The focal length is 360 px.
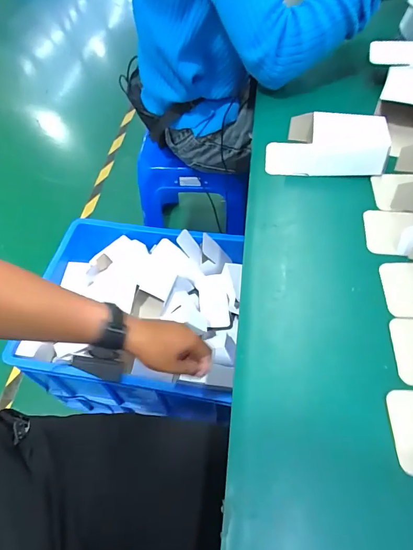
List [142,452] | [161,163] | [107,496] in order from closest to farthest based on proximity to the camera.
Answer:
[107,496] < [142,452] < [161,163]

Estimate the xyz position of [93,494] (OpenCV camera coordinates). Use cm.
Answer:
(-11.8, 22.9, 37.2)

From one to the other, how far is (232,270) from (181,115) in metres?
0.365

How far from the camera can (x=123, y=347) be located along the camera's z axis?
1.492 feet

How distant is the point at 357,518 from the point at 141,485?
224 mm

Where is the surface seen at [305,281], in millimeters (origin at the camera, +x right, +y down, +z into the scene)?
(103, 6, 372)

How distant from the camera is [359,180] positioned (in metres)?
0.458

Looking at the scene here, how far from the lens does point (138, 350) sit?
1.512 feet

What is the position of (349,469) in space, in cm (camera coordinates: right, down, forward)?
(11.5, 15.7, 28.6)

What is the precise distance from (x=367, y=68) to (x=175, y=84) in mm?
352

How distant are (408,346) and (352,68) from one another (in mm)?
506

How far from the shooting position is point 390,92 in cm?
49.7

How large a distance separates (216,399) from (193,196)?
0.975 m

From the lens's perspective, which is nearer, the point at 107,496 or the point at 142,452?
the point at 107,496

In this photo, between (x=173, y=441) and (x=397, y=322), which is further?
(x=173, y=441)

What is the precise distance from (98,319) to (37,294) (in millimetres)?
75

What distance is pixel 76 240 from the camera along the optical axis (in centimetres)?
97.3

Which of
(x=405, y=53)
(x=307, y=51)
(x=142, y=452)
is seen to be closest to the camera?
(x=142, y=452)

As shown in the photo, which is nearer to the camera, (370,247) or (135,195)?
(370,247)

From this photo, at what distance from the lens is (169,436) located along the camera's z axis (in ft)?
1.416

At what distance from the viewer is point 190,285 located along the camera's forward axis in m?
0.912

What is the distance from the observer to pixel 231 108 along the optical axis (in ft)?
2.451

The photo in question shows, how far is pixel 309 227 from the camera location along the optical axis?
413mm
